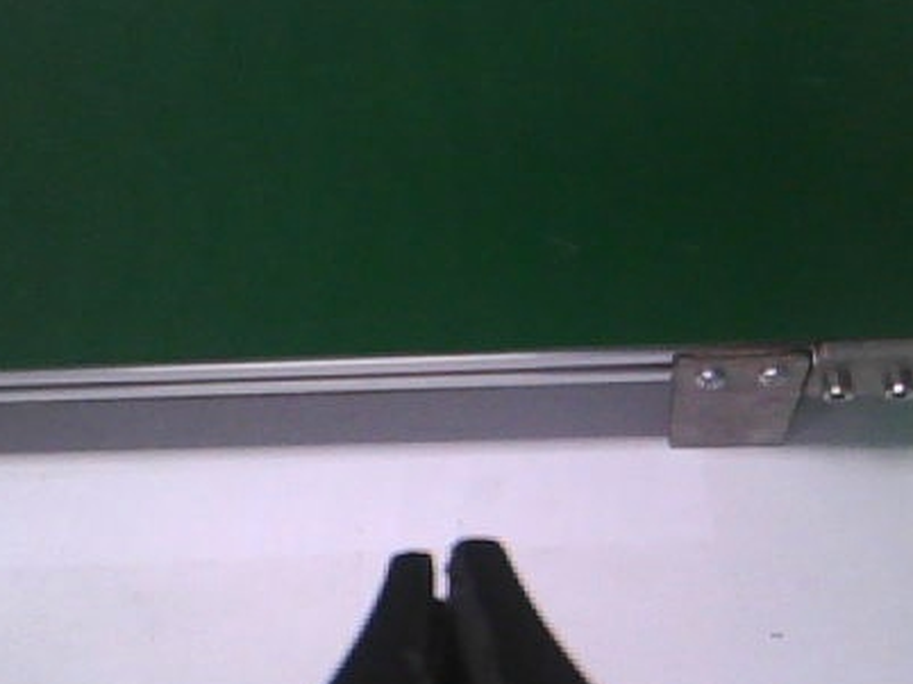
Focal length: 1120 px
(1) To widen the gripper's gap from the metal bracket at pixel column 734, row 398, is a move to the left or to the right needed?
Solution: Left
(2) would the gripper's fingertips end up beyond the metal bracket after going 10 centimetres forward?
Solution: No
